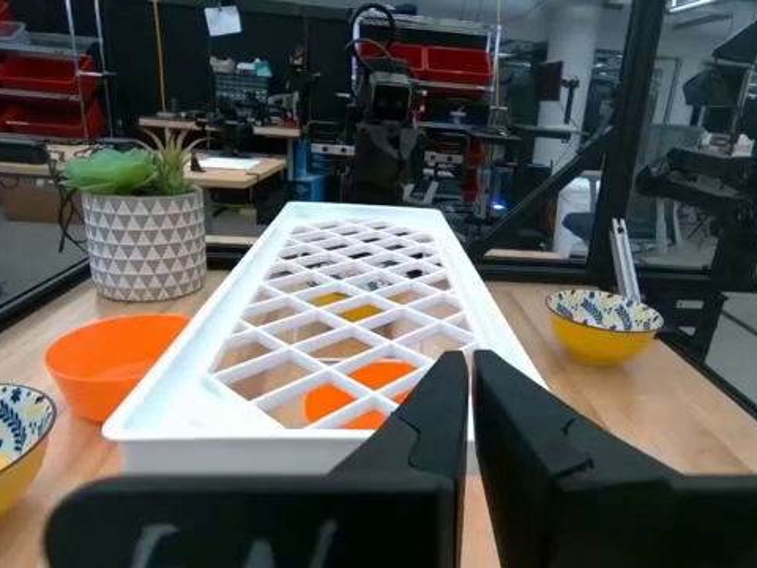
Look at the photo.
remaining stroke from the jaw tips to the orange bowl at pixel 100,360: 28.6 centimeters.
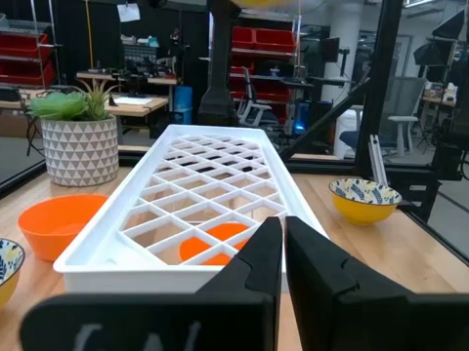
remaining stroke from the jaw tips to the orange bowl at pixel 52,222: 28.6 centimeters.
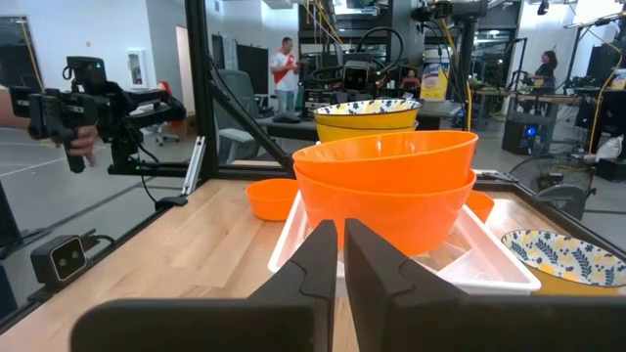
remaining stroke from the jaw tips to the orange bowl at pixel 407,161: 5.5 centimeters.
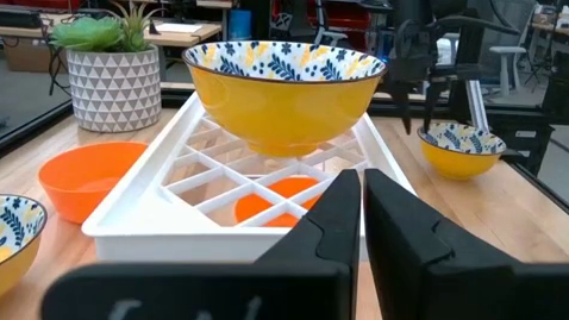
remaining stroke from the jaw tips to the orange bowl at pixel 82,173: 28.8 centimeters.
